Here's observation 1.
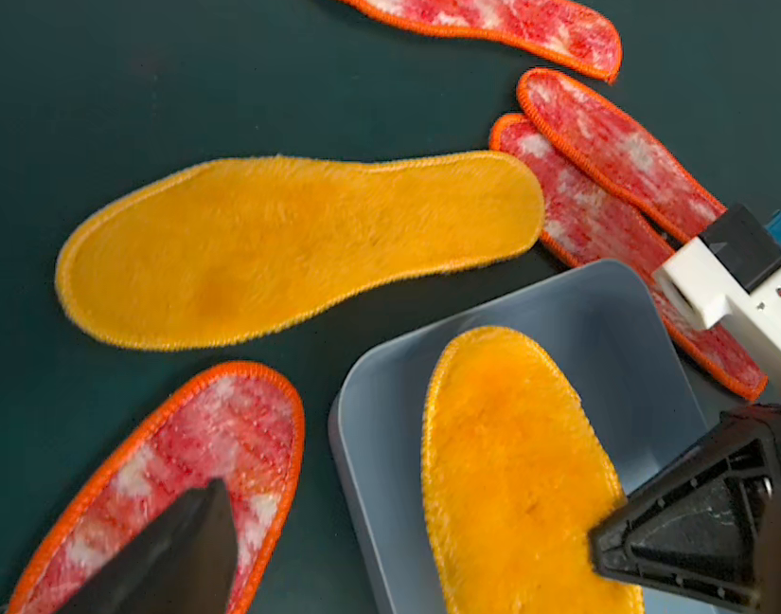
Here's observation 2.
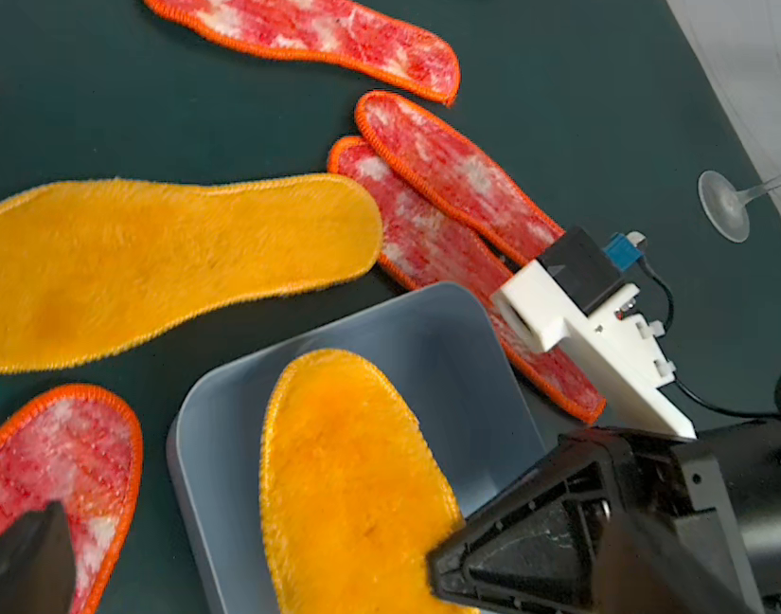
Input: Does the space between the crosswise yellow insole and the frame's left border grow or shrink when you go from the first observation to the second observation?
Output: shrink
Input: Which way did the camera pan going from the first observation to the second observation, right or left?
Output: right
